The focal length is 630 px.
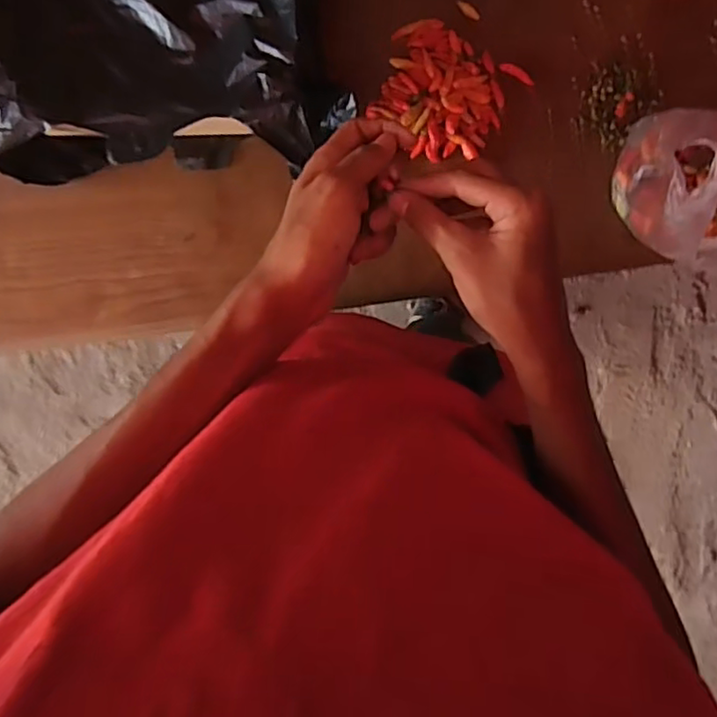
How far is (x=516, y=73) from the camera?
646mm

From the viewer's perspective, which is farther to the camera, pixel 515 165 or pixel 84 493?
pixel 515 165

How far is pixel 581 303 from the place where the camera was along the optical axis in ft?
4.593

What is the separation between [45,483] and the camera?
0.350 m

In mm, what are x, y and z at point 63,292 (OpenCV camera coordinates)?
(-299, -75, 675)

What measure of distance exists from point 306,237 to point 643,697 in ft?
0.814

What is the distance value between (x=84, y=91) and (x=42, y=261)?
214 millimetres

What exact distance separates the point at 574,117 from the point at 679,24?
169 mm

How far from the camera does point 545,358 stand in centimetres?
34.0

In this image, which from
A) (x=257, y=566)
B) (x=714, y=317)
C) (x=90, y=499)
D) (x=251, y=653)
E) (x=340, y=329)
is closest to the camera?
(x=251, y=653)

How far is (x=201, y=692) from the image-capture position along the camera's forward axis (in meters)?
0.197

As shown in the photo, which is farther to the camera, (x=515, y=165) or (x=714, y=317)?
(x=714, y=317)

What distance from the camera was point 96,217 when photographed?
2.236 feet

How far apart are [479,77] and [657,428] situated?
1.079 meters

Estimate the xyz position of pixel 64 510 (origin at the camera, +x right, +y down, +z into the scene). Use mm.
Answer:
(-143, 71, 343)

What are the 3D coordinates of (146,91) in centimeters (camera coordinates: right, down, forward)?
(-18.7, -24.1, 55.3)

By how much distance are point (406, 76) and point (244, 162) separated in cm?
19.6

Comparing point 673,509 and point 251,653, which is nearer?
point 251,653

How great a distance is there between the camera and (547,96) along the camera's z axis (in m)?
0.654

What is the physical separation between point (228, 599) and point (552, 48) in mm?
647

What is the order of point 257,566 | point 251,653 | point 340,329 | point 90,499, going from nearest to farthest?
1. point 251,653
2. point 257,566
3. point 90,499
4. point 340,329

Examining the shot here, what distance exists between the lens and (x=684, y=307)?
1.409 metres

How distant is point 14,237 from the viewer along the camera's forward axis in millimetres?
686
